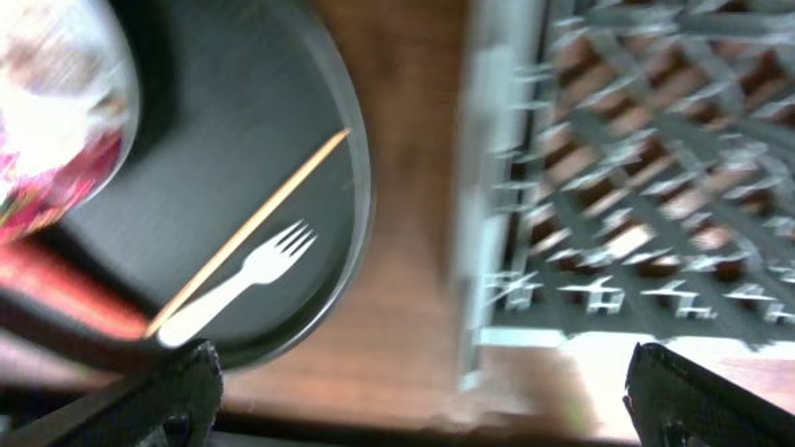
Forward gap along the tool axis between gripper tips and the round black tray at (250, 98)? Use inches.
Approximately 8.1 inches.
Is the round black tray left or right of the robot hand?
Left, judging by the image.
